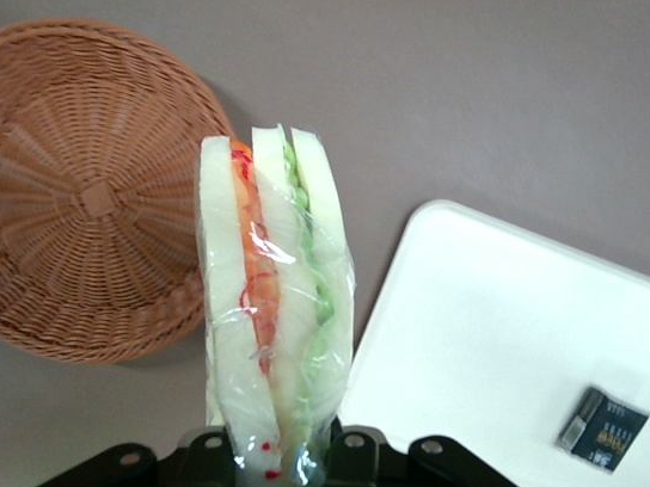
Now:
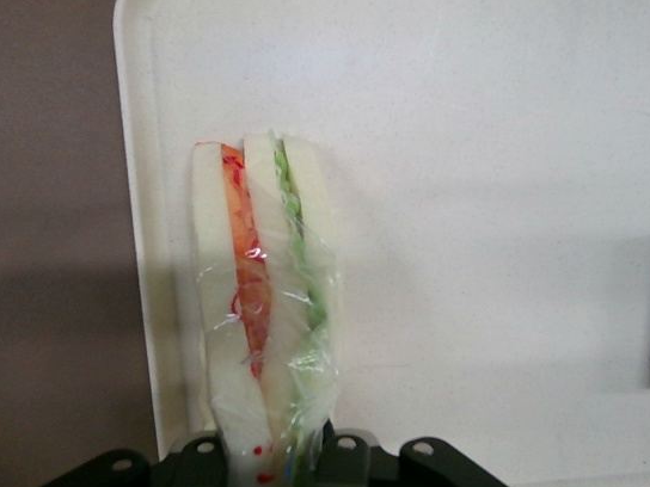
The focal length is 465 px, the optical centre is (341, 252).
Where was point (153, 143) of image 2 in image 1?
[400, 263]
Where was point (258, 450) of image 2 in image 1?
moved
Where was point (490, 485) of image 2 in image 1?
on the gripper
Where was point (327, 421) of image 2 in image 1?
on the gripper
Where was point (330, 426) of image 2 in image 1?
on the gripper
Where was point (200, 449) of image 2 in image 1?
on the gripper
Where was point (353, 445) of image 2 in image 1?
on the gripper
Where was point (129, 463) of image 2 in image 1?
on the gripper
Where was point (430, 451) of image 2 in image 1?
on the gripper
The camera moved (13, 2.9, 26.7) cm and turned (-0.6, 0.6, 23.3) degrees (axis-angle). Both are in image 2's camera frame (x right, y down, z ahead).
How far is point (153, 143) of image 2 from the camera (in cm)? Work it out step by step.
Match in image 1: (400, 263)
Lens distortion: small
With the camera's turn undone = (400, 263) rotated by (0.6, -0.6, -23.3) degrees = (394, 235)
Shift in x = 394 - 153 = 241 px
Pixels from centre = 394 - 341 = 53 px
Depth = (focal length * move right - pixels from centre * move ahead) / shift = (465 * 13 - 53 * 26.7) / 241 = (6045 - 1415.1) / 241 = 4629.9 / 241 = 19.2 cm
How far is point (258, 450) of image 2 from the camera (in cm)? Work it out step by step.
Match in image 1: it moved, so can't triangulate
Estimated depth ≈ 11.7 cm
